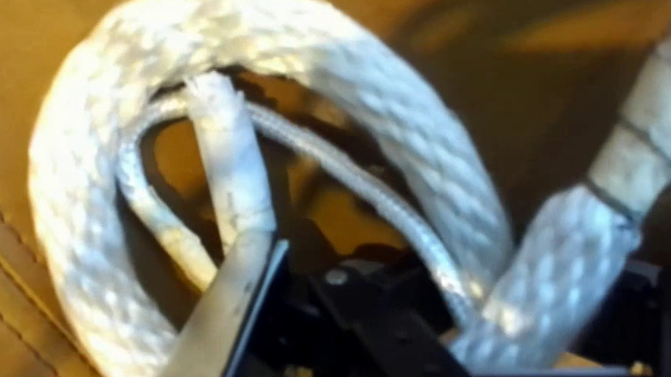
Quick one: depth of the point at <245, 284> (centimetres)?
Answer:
11.6 centimetres.
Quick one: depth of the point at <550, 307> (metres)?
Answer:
0.115 metres.
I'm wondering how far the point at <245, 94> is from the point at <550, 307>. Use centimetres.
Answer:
8.2 centimetres.
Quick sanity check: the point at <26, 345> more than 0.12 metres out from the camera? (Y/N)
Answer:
Y.
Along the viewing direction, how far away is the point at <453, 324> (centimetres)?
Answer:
13.0 centimetres.
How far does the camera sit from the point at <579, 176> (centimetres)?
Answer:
13.5 centimetres.
